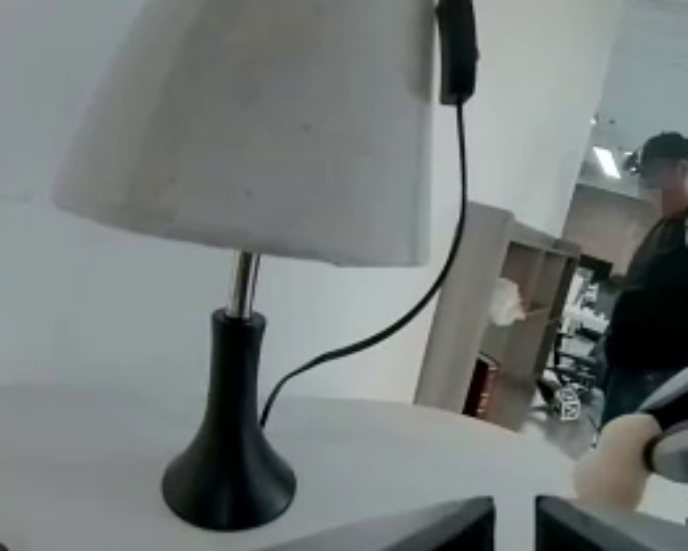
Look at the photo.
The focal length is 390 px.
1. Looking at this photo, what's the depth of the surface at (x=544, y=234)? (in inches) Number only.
54.6
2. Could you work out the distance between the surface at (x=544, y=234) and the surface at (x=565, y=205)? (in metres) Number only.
0.355
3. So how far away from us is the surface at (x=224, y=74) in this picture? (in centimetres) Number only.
15.4
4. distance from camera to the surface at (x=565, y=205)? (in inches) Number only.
63.1
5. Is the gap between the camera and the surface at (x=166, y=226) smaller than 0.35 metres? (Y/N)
Y
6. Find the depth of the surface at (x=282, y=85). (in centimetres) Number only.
15.6
